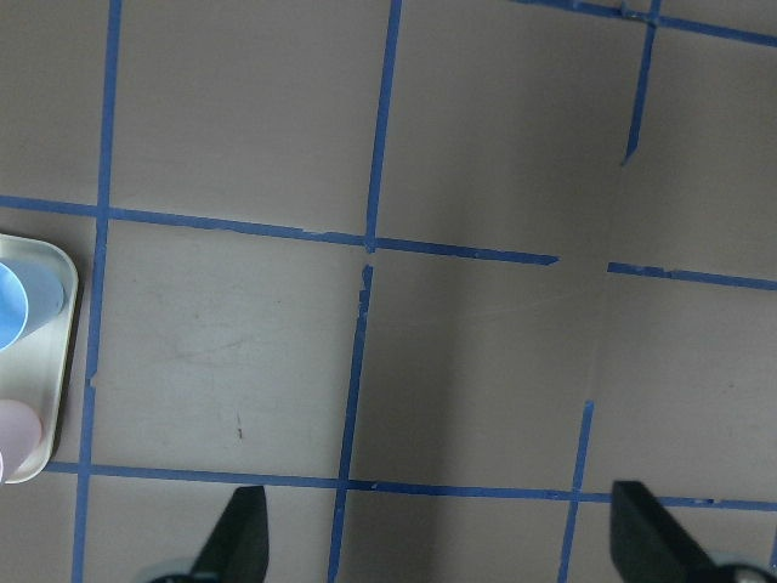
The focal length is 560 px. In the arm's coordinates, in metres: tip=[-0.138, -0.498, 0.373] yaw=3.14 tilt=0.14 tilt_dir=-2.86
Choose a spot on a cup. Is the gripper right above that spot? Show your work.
Cup: at (30, 288)
Spot straight below the gripper: (356, 325)
Error right in the picture ≈ -0.252 m
Error up in the picture ≈ 0.048 m
Picture right, in the arm's axes = (cos(yaw), sin(yaw)) = (cos(3.14), sin(3.14)) = (-1.000, 0.002)
Picture up, in the arm's axes = (-sin(yaw), cos(yaw)) = (-0.002, -1.000)
Move = error right × picture right + error up × picture up = -0.252 × (-1.000, 0.002) + 0.048 × (-0.002, -1.000) = (0.252, -0.049) m
Goal = tip + move = (-0.138, -0.498) + (0.252, -0.049) = (0.114, -0.547) m
Distance to move = √(0.252² + (-0.049)²) = 0.257 m
Lined up (within 0.02 m)? 0.257 ≥ 0.02, so no
